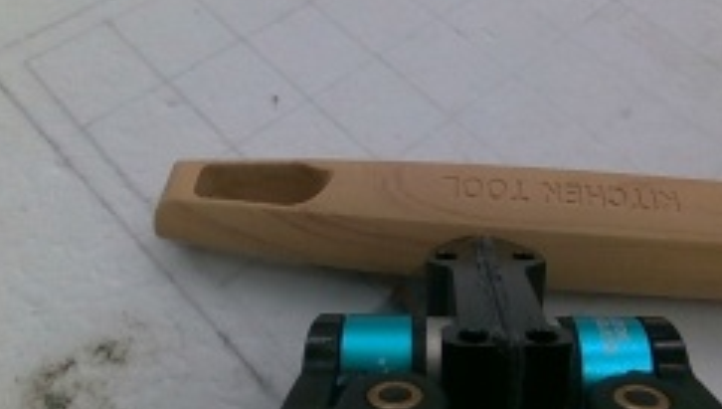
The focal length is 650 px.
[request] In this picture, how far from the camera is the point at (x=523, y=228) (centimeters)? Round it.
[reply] Around 10 centimetres
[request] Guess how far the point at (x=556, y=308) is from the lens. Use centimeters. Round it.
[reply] Around 10 centimetres
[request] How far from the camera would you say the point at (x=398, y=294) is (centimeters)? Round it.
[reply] Around 10 centimetres
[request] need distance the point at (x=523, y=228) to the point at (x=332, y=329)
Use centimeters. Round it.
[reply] Around 3 centimetres
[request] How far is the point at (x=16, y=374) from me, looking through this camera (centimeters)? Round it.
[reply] Around 11 centimetres
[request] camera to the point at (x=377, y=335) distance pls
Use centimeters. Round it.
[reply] Around 8 centimetres
